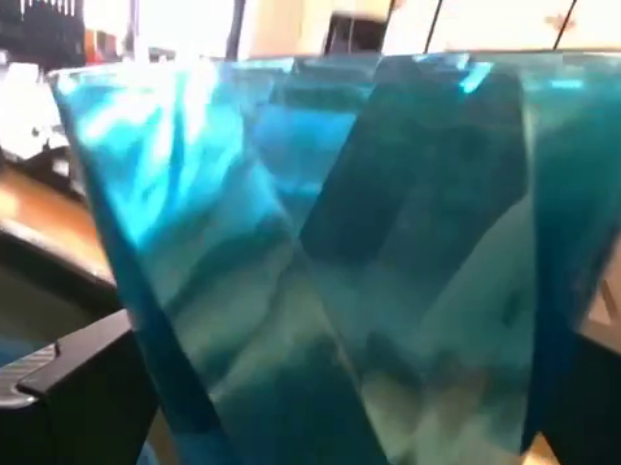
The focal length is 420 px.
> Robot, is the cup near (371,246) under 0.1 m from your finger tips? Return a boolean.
True
